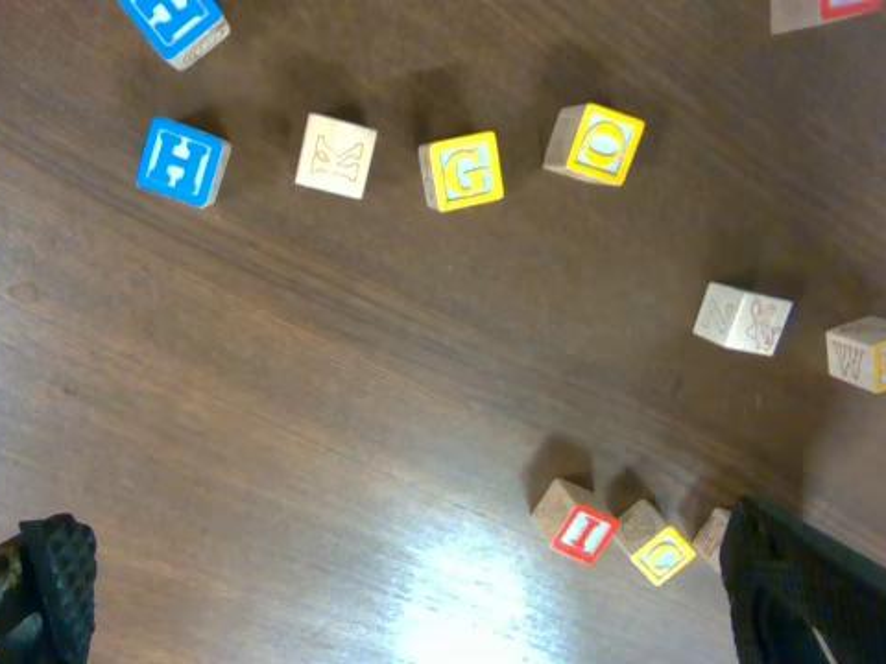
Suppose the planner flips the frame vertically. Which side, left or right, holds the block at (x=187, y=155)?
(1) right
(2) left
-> 2
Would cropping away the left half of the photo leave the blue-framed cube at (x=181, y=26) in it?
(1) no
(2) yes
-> 1
